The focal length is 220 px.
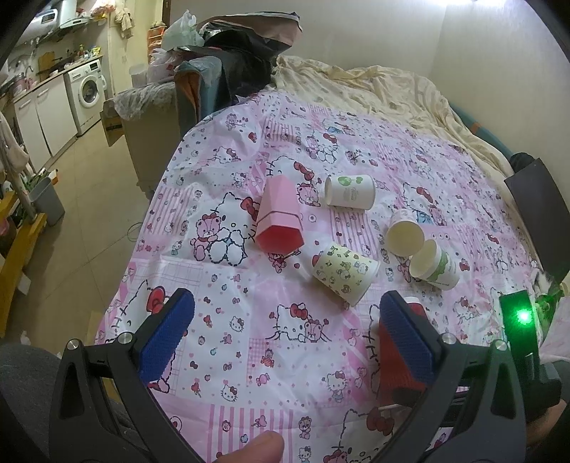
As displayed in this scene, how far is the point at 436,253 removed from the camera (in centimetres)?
27.7

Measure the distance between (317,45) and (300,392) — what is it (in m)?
1.756

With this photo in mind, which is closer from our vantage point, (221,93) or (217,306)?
(217,306)

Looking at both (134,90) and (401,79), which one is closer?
(134,90)

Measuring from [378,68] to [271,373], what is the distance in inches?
65.42

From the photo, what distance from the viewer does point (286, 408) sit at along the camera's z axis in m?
0.165

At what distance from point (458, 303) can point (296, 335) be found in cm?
31.4

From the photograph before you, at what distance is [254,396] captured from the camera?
0.170 meters

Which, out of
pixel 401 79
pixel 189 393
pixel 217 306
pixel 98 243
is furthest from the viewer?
pixel 401 79

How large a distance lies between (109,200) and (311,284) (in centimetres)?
132.7

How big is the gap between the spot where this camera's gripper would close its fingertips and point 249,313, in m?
0.138

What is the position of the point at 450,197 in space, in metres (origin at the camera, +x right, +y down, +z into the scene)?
(0.469, -0.088, 0.497)

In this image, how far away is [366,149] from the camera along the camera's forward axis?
0.571m

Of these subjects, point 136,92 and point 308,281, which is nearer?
point 308,281

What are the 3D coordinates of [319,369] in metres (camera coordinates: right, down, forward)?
(0.037, 0.159, 0.208)

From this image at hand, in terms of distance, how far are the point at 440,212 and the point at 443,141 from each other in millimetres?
696

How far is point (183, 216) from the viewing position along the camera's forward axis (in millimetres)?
323

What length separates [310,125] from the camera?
24.34 inches

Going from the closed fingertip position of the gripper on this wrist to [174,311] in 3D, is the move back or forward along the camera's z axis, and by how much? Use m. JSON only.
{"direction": "back", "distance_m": 0.043}

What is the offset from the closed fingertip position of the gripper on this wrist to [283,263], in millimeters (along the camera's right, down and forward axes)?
(-4, 15, 180)

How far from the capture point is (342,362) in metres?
0.216

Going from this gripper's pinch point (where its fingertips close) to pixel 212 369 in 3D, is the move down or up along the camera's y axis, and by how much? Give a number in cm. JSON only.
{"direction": "down", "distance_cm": 11.1}

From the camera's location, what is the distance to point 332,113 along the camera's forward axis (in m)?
0.761

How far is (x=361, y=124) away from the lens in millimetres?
705

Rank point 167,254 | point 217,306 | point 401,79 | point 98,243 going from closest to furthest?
point 217,306
point 167,254
point 98,243
point 401,79

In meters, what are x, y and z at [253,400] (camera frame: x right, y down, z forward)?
(-0.033, 0.170, 0.166)

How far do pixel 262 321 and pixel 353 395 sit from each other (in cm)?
14.1
